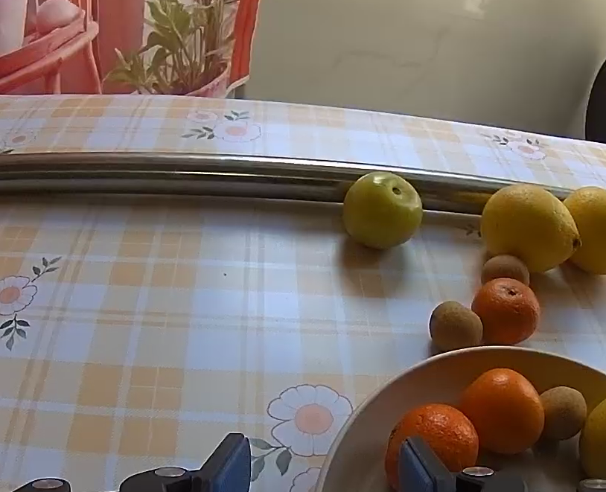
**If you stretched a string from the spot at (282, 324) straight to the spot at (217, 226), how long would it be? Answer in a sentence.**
The distance of the spot at (282, 324) from the spot at (217, 226) is about 89mm.

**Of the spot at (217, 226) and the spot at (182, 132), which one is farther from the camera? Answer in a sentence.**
Comparing the spot at (182, 132) with the spot at (217, 226), the object at greater depth is the spot at (182, 132).

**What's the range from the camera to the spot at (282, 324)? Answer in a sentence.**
The distance from the camera to the spot at (282, 324) is 286mm.

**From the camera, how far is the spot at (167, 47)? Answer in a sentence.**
The picture puts the spot at (167, 47) at a depth of 979mm.

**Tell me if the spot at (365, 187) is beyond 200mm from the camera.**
Yes.

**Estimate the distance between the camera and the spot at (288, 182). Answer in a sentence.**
The z-distance from the camera to the spot at (288, 182) is 358mm.

